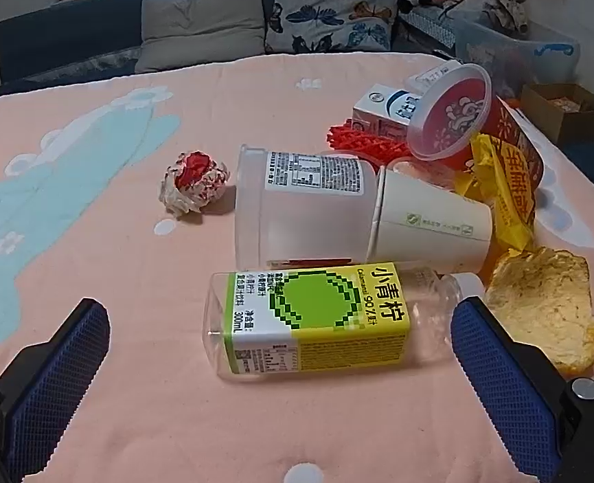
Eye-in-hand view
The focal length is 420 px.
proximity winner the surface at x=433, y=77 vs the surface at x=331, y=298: surface at x=331, y=298
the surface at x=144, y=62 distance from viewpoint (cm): 167.9
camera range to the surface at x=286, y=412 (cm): 22.7
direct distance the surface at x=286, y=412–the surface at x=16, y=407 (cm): 18.0
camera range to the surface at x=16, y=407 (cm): 6.5
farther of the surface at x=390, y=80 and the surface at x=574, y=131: surface at x=574, y=131
